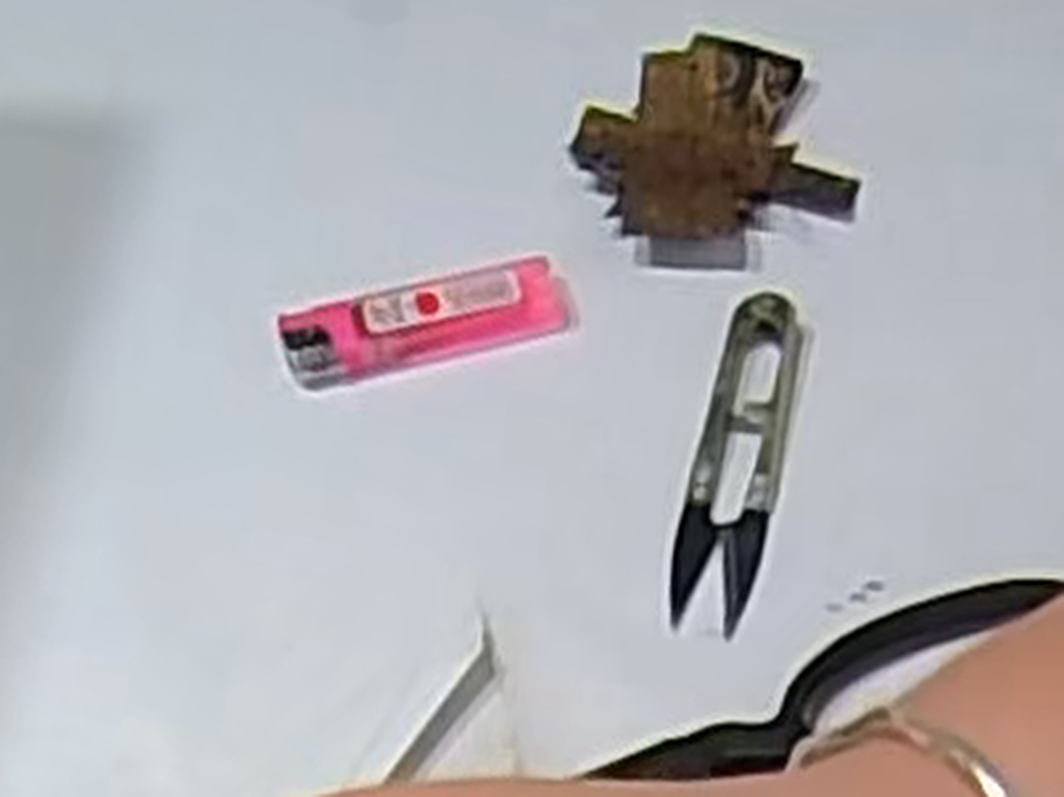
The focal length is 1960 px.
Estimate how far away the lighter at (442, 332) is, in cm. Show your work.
Endpoints: (281, 354), (569, 291)
Real size ~ 8.1 cm
Apparent size = sqrt((569 - 281)**2 + (354 - 291)**2) = 295 px
Distance = focal length * real size / apparent size = 1960 * 8.1 / 295 = 53.8 cm
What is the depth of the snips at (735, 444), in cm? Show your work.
Endpoints: (766, 290), (683, 629)
Real size ~ 9.0 cm
Apparent size = sqrt((766 - 683)**2 + (629 - 290)**2) = 349 px
Distance = focal length * real size / apparent size = 1960 * 9.0 / 349 = 50.5 cm
